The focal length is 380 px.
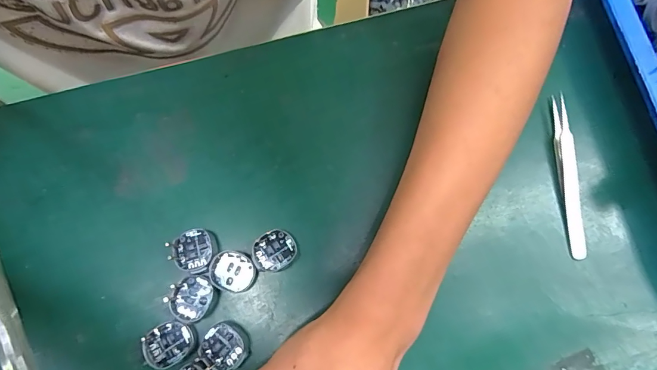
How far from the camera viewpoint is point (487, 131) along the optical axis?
8.43 inches

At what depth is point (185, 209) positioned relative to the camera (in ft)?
0.847

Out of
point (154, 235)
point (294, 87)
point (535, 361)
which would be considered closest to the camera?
point (535, 361)

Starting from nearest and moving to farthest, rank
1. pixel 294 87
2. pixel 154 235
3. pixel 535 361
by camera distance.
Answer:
pixel 535 361, pixel 154 235, pixel 294 87

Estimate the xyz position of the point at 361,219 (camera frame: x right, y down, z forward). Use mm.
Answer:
(22, 23, 254)

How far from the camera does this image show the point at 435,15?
293mm

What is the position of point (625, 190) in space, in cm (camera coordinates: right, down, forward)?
(20.5, 0.4, 26.1)

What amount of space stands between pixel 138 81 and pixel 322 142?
14.2 cm

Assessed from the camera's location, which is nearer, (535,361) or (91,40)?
(535,361)

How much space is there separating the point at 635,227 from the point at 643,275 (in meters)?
0.032

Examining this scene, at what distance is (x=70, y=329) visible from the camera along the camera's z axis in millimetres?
241

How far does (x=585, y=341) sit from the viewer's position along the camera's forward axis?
23.1cm

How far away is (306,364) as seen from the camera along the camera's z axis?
191 mm

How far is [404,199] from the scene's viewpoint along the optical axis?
8.51 inches

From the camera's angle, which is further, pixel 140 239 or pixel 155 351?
pixel 140 239

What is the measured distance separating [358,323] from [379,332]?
0.040 feet

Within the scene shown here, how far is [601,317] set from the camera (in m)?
0.237

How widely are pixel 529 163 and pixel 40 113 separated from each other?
354 millimetres

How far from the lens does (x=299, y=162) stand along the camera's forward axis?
265 mm

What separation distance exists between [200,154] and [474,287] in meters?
0.206

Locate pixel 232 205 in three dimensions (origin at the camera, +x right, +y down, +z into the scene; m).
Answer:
(-0.066, 0.014, 0.259)

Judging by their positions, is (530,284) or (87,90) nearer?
(530,284)

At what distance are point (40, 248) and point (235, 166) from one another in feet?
0.460
